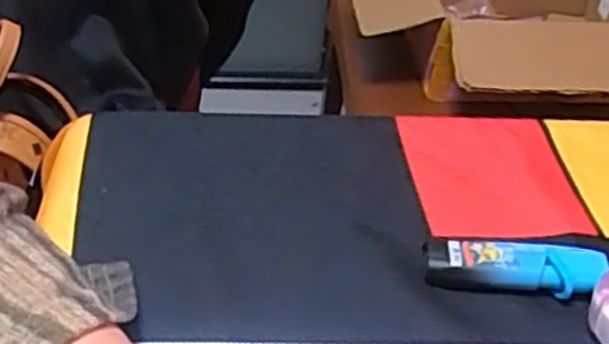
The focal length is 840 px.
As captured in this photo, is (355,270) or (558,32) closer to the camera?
(355,270)

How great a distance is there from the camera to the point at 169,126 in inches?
18.52

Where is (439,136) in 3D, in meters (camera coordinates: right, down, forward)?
(0.077, -0.020, 0.483)

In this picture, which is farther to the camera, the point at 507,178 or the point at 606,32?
the point at 606,32

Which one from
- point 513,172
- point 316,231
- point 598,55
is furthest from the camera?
point 598,55

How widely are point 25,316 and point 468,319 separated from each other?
18.8 cm

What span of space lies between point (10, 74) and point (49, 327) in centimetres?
33.1

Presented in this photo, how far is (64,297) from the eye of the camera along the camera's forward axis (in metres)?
0.298

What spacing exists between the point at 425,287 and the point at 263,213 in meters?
0.090

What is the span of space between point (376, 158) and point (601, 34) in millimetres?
653

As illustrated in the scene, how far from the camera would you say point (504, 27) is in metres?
0.997

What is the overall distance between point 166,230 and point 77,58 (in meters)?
0.463

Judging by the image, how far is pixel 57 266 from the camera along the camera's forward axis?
310 mm

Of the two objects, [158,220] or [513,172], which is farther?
[513,172]

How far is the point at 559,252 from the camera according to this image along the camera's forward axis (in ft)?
1.287

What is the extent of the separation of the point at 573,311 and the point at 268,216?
0.491ft

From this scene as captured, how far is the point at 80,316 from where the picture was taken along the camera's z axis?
29.2cm

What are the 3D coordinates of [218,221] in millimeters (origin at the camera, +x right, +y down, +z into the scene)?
(-42, 24, 413)

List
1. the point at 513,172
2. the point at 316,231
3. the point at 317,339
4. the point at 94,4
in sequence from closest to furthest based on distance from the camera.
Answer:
the point at 317,339 < the point at 316,231 < the point at 513,172 < the point at 94,4

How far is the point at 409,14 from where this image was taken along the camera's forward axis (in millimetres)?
996

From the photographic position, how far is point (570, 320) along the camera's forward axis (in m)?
0.379

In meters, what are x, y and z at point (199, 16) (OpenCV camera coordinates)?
(-0.107, -0.157, 0.840)

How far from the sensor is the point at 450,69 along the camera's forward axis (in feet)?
3.318
